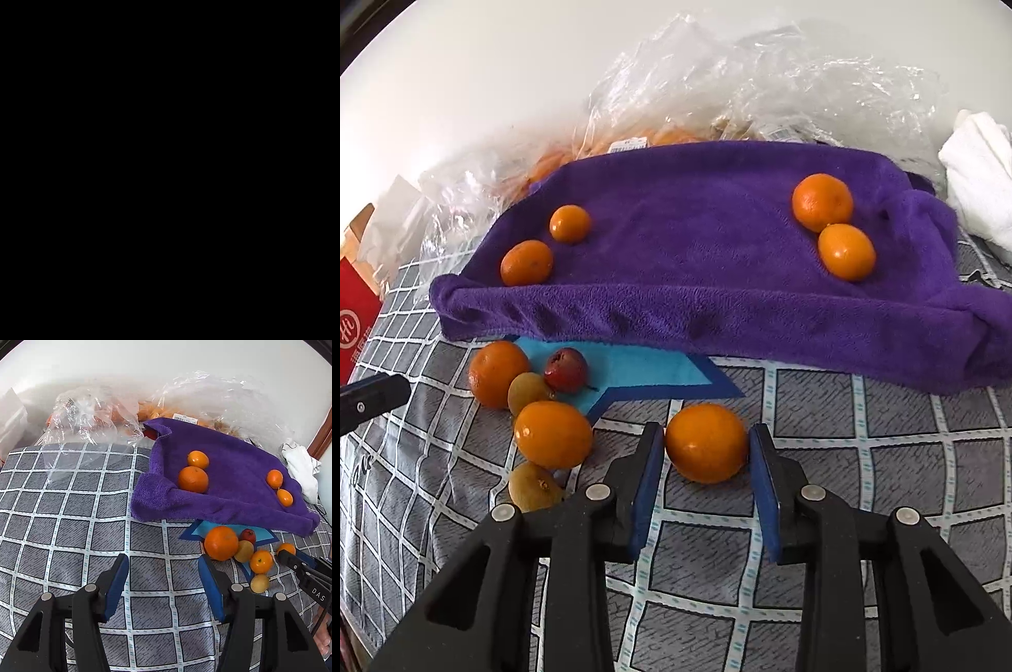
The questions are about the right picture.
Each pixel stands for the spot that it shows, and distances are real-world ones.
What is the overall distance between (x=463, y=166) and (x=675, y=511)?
19.25 inches

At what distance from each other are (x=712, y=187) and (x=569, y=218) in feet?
0.407

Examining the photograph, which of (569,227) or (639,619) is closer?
(639,619)

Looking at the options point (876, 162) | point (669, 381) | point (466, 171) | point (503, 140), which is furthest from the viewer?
point (503, 140)

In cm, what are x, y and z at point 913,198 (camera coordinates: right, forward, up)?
(15.4, 15.4, 9.5)

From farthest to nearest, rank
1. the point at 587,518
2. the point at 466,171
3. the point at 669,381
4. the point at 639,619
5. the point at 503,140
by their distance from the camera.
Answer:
1. the point at 503,140
2. the point at 466,171
3. the point at 669,381
4. the point at 639,619
5. the point at 587,518

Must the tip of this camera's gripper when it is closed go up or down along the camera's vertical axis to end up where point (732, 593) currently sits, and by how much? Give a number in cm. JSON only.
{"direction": "down", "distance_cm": 5.2}

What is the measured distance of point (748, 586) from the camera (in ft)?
0.292

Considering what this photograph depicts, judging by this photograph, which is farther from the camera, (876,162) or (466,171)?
(466,171)

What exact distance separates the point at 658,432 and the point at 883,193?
0.794 ft

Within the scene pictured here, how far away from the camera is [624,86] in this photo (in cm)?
30.8

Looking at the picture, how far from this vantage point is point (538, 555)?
0.063m

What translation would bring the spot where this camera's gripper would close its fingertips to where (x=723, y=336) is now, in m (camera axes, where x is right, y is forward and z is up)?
(0.009, 0.019, 0.043)

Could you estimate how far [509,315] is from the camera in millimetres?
182

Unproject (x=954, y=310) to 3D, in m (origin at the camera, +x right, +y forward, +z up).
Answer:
(0.123, 0.102, 0.014)

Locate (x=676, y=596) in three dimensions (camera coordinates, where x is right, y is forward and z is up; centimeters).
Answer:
(-0.3, 9.2, -9.8)

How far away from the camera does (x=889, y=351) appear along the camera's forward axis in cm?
11.8

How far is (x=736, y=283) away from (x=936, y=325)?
0.110 m

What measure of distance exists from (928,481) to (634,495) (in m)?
0.119

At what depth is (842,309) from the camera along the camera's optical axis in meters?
0.118

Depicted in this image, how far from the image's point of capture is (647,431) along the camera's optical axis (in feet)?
0.354

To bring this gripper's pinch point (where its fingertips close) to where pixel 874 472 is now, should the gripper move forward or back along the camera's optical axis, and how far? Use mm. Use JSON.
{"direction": "back", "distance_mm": 25}

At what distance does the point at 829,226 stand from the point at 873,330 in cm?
7.8

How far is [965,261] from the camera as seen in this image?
0.156 m

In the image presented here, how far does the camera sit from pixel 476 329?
0.201 metres

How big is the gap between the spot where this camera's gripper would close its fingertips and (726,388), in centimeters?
2.9

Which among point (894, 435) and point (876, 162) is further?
point (876, 162)
